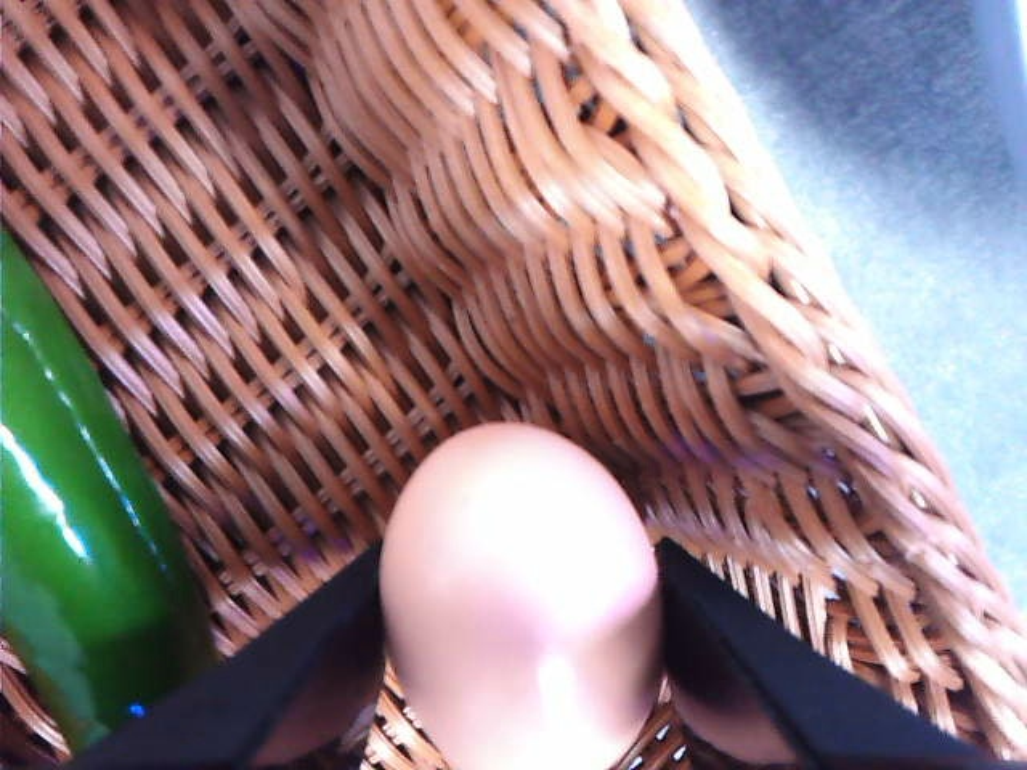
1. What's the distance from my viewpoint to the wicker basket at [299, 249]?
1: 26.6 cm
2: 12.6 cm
2
